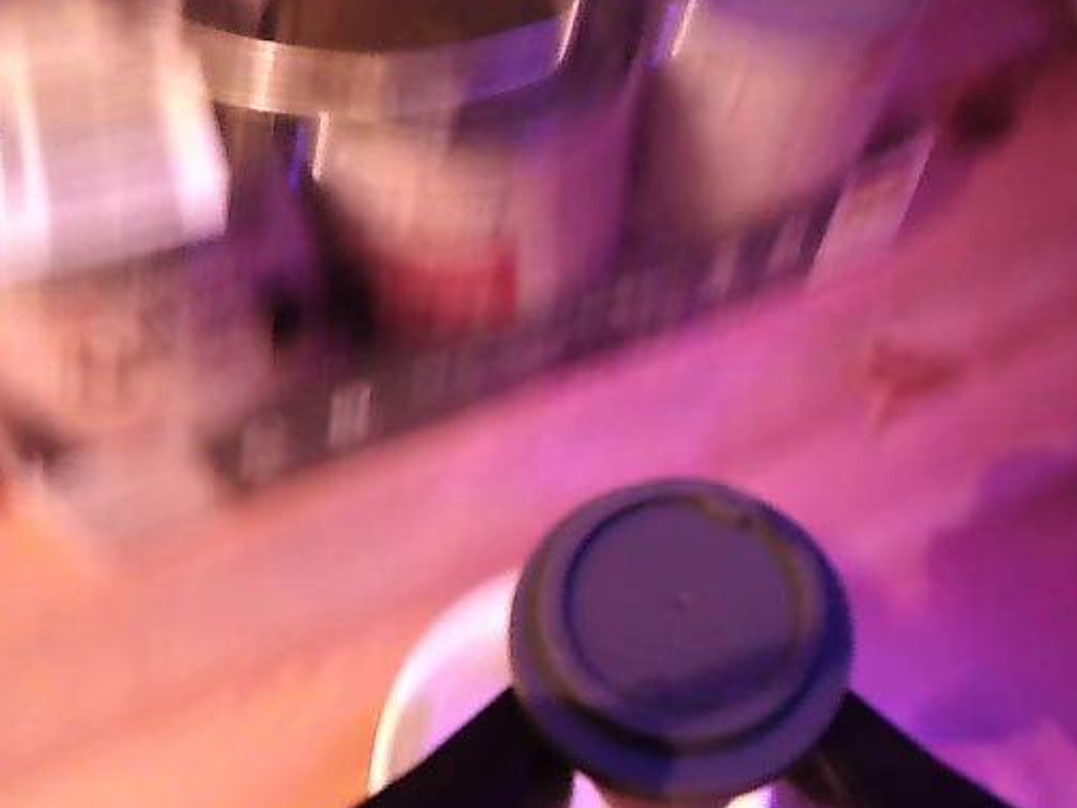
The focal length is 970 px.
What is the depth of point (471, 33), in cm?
24.7
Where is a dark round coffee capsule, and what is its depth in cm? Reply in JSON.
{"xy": [680, 633], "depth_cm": 9.0}
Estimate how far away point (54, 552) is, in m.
0.308
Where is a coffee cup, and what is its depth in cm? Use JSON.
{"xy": [419, 719], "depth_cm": 20.5}
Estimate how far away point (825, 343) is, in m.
0.363
